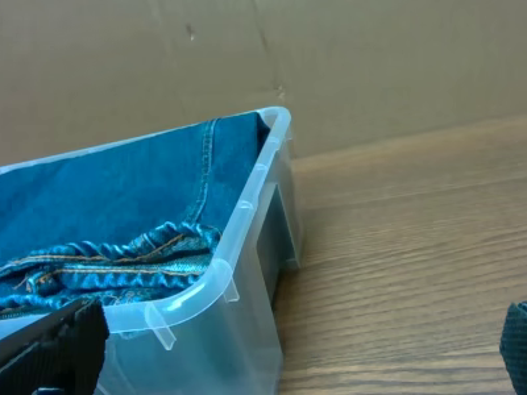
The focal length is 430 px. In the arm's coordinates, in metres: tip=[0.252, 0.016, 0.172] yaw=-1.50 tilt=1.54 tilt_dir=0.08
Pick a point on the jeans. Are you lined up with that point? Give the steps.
Jeans: at (58, 228)
Where the gripper would land if it went straight down: below the image
Offset right in the image ≈ -0.223 m
Offset up in the image ≈ 0.212 m
Image right, in the arm's axes = (cos(yaw), sin(yaw)) = (cos(-1.50), sin(-1.50)) = (0.071, -0.997)
Image up, in the arm's axes = (-sin(yaw), cos(yaw)) = (0.997, 0.071)
Move = offset right × image right + offset up × image up = -0.223 × (0.071, -0.997) + 0.212 × (0.997, 0.071) = (0.196, 0.237) m
Goal = tip + move = (0.252, 0.016) + (0.196, 0.237) = (0.448, 0.253) m
Length of the move = √(0.196² + 0.237²) = 0.308 m
Lined up (within 0.02 m)? 0.308 ≥ 0.02, so no
